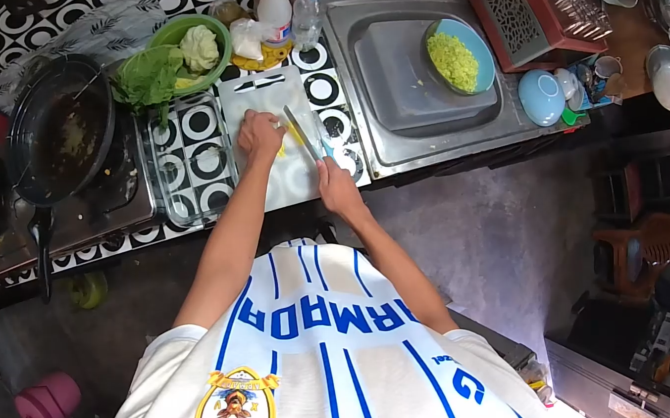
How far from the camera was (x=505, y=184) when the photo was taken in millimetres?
1823

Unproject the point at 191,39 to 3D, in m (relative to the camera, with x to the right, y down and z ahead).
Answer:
(-0.316, -0.395, 0.564)

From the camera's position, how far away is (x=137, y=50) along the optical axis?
22.86 inches

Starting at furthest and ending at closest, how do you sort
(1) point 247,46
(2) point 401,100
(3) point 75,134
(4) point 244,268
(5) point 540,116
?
(5) point 540,116 → (2) point 401,100 → (1) point 247,46 → (3) point 75,134 → (4) point 244,268

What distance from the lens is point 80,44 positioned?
1.455ft

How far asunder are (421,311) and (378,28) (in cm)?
65.8

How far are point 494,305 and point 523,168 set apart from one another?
3.327ft

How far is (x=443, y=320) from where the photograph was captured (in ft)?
1.421

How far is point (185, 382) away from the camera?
205 millimetres

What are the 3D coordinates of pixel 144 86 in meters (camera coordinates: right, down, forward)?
(-0.347, -0.233, 0.453)

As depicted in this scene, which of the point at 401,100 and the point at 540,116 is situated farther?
the point at 540,116

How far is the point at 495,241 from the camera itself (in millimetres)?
1769

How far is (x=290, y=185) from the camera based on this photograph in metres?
0.687

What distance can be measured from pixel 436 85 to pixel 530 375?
3.164 feet

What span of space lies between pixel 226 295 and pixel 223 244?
0.086 meters

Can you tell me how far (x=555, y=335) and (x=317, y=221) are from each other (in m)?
2.450

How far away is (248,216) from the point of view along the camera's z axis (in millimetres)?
451

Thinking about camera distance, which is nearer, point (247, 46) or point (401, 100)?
point (247, 46)

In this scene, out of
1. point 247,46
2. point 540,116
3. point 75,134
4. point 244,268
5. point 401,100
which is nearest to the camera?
point 244,268

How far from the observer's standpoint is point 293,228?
1.427m

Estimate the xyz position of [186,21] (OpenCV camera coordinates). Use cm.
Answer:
(-31.9, -43.0, 52.9)

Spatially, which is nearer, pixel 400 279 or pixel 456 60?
pixel 400 279

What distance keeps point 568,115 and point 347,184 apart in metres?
0.938
